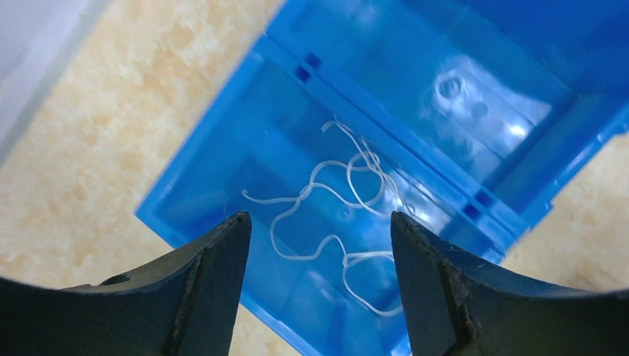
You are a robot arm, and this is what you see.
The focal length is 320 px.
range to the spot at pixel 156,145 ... 33.2 centimeters.
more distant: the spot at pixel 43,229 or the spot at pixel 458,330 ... The spot at pixel 43,229.
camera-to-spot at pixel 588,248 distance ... 29.6 centimeters.
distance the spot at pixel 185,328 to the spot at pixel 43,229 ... 39.6 centimeters.
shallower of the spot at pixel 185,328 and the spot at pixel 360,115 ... The spot at pixel 185,328.
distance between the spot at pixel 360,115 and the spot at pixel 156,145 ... 23.7 centimeters.
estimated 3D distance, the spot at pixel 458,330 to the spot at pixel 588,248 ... 31.2 centimeters.
